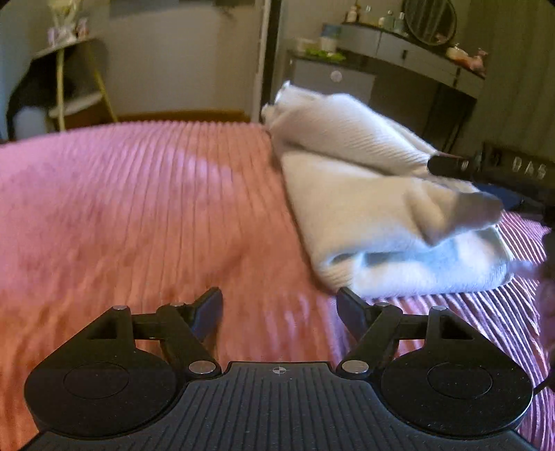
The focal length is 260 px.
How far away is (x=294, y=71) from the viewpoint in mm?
1005

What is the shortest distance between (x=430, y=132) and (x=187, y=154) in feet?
6.202

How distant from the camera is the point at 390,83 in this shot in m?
1.393

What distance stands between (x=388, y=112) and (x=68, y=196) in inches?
72.00

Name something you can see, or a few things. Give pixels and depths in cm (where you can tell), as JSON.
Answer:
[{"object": "pink bedspread", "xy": [138, 208], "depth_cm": 20.1}, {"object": "white ribbed garment", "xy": [374, 204]}]

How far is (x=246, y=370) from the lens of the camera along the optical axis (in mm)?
61

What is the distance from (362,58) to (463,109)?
30.04 inches

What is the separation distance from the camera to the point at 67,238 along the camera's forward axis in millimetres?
165

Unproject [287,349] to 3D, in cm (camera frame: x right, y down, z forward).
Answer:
(0.4, 6.9, 13.9)

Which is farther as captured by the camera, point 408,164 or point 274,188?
point 274,188

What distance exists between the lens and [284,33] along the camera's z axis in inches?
44.68

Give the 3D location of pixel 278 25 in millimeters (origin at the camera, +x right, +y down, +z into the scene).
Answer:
(-6, -977, 964)

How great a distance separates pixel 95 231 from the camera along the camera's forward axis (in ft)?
0.577

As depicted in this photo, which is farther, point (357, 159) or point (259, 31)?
point (259, 31)

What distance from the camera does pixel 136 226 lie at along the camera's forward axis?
0.609ft

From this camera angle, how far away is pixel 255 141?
31.3 centimetres

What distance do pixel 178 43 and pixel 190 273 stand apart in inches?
62.95

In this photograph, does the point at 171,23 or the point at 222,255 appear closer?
the point at 222,255
